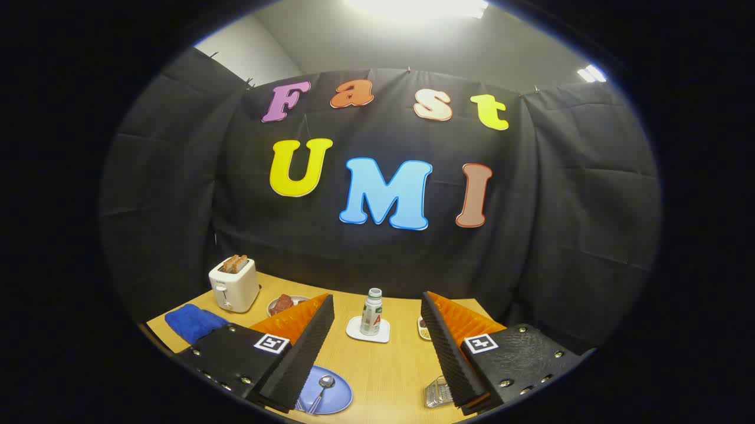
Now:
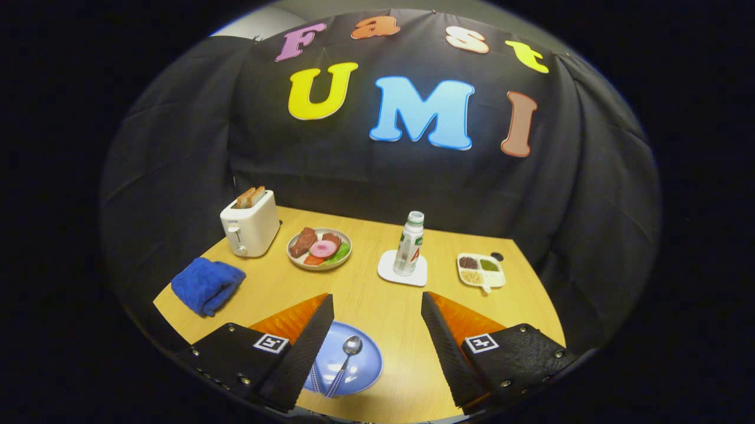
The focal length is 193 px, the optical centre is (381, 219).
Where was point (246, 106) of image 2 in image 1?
[233, 168]
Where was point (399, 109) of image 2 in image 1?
[365, 193]
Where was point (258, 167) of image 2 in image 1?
[240, 233]
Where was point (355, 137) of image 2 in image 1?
[327, 217]
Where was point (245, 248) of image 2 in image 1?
[230, 304]
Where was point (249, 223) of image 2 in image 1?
[235, 285]
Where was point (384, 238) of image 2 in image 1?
[352, 306]
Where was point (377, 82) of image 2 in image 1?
[348, 163]
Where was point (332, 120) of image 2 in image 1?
[308, 198]
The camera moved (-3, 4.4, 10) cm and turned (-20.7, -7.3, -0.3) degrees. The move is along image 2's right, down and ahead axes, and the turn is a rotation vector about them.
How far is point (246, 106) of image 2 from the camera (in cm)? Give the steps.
In image 1: (233, 168)
Lens distortion: too large to triangulate
Depth: about 54.8 cm
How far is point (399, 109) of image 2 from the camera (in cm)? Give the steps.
In image 1: (365, 193)
Lens distortion: too large to triangulate
Depth: about 51.4 cm
